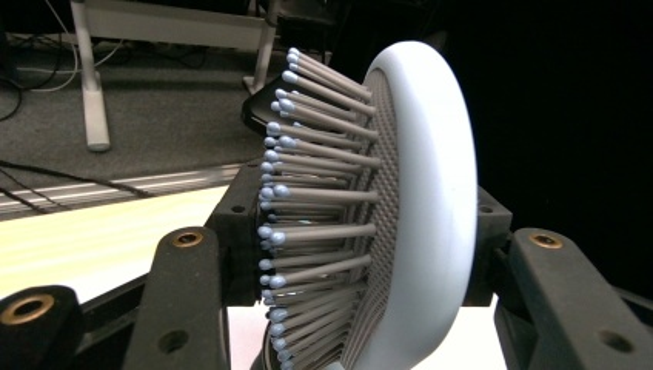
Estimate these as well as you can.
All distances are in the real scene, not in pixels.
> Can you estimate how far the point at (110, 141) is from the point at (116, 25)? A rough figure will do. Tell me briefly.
About 0.5 m.
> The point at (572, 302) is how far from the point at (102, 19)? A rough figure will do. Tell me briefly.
Around 1.6 m.
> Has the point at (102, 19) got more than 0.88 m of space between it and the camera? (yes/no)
yes
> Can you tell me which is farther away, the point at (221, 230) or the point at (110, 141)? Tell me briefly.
The point at (110, 141) is deeper.
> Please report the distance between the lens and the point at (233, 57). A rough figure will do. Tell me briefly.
Depth: 2.0 m.
